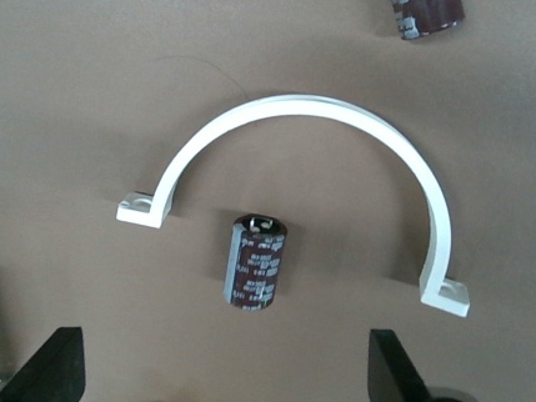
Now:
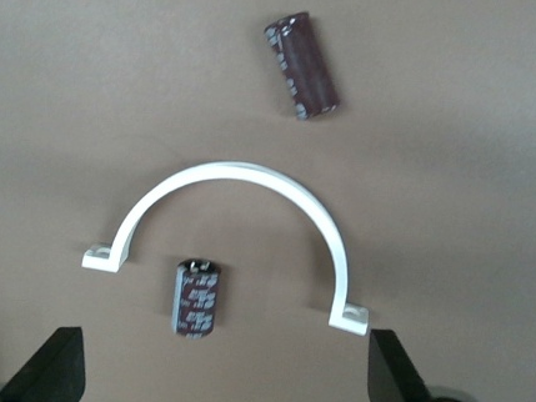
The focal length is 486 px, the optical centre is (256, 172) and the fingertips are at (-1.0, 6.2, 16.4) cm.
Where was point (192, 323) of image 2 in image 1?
[251, 293]
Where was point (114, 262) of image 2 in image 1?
[156, 217]
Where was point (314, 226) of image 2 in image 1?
[409, 180]
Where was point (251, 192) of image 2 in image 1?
[331, 133]
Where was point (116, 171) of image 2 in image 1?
[158, 102]
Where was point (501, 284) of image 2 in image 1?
out of view
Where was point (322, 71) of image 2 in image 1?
out of view
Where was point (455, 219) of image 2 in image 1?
out of view
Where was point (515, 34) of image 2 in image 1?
out of view
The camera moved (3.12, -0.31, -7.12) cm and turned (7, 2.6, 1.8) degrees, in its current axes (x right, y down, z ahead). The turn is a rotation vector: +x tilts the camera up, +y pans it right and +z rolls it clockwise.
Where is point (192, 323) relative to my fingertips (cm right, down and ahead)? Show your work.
Match in image 1: (251, 293)
Lens distortion: small
Without the rotation = (251, 293) rotated by (-7, -2.6, -1.8) degrees = (233, 359)
Shift in x = 233 - 192 = 41 px
Pixels from centre = 233 - 256 = -23 px
Depth = (focal length · move right - pixels from centre · move ahead) / shift = (486 · 3.12 - (-23) · (-7.12)) / 41 = (1516.32 - 163.76) / 41 = 1352.56 / 41 = 33.0 cm
Right of the camera = (x - centre x) · depth / focal length = (192 - 256) · 33.0 / 486 = -4.3 cm
Down from the camera = (y - centre y) · depth / focal length = (323 - 172) · 33.0 / 486 = 10.3 cm
Offset = (right, down, depth) - fingertips = (-4.3, 10.3, 33.0) - (-1.0, 6.2, 16.4) = (-3.3, 4.1, 16.6) cm
Would closing now pinch that exact spot? no
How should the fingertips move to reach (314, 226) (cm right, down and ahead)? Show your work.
Match in image 1: (409, 180)
Lens distortion: small
Without the rotation = (409, 180) rotated by (-7, -2.6, -1.8) degrees = (387, 235)
Shift in x = 387 - 314 = 73 px
Pixels from centre = 387 - 256 = 131 px
Depth = (focal length · move right - pixels from centre · move ahead) / shift = (486 · 3.12 - 131 · (-7.12)) / 73 = (1516.32 - (-932.72)) / 73 = 2449.04 / 73 = 33.5 cm
Right of the camera = (x - centre x) · depth / focal length = (314 - 256) · 33.5 / 486 = 4.0 cm
Down from the camera = (y - centre y) · depth / focal length = (226 - 172) · 33.5 / 486 = 3.7 cm
Offset = (right, down, depth) - fingertips = (4.0, 3.7, 33.5) - (-1.0, 6.2, 16.4) = (5.0, -2.5, 17.1) cm
Would closing now pinch that exact spot? no
